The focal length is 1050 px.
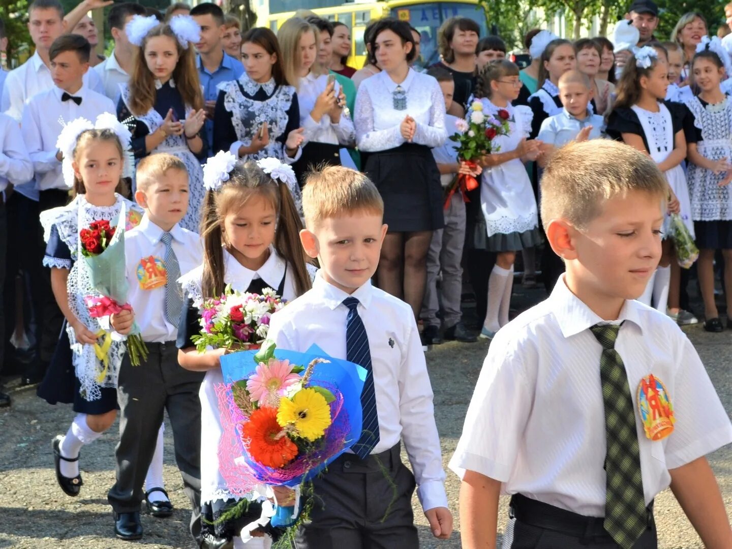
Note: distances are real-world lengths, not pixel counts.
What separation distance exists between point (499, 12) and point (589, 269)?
80.2ft

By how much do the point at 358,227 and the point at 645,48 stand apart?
559 cm

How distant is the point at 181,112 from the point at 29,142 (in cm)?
108

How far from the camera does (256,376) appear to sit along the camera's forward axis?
287cm

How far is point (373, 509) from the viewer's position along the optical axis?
3088 millimetres

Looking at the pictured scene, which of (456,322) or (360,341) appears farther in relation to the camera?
(456,322)

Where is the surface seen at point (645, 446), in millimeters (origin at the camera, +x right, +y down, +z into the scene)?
(682, 420, 2559)

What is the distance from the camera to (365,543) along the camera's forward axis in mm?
3127

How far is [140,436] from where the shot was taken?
4.56m

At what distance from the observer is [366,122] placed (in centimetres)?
782

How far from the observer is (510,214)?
8367 millimetres

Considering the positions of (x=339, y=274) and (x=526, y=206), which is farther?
(x=526, y=206)

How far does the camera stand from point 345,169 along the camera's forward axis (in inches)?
135

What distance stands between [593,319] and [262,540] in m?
1.78

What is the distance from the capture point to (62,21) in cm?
817

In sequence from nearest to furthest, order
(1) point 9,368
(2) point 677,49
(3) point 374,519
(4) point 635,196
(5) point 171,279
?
(4) point 635,196
(3) point 374,519
(5) point 171,279
(1) point 9,368
(2) point 677,49

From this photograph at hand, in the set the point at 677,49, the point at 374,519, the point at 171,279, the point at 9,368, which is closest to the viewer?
the point at 374,519

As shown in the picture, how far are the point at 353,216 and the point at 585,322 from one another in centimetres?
90

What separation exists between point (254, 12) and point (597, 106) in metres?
7.13

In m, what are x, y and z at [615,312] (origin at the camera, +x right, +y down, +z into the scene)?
(0.62, 0.10, 2.61)

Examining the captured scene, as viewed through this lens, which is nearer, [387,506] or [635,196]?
[635,196]

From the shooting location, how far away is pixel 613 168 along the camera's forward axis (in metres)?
2.52

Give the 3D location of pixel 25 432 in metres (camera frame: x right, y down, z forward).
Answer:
(-2.01, 0.94, 6.21)
